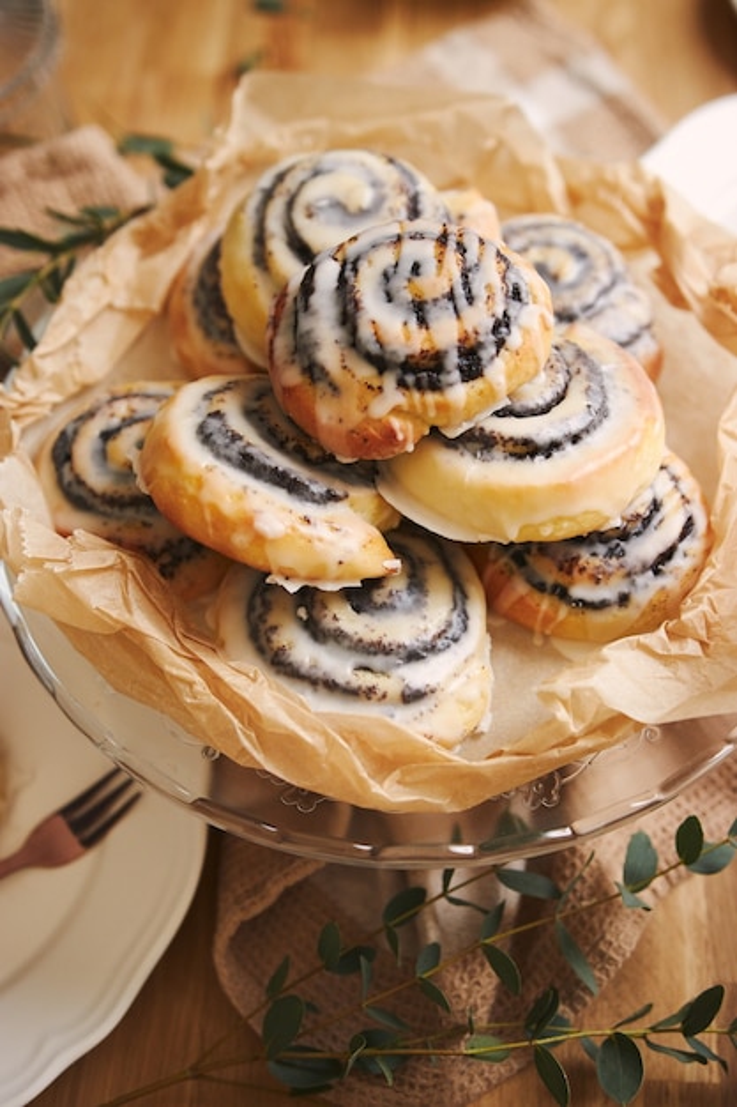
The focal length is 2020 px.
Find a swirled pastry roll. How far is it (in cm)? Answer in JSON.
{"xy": [541, 453], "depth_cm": 71.5}
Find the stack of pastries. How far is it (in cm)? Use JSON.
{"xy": [395, 441], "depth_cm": 70.1}
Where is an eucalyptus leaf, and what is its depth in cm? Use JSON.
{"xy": [575, 957], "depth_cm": 72.9}
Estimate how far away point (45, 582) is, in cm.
71.2
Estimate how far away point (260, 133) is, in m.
0.890
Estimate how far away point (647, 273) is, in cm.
85.7
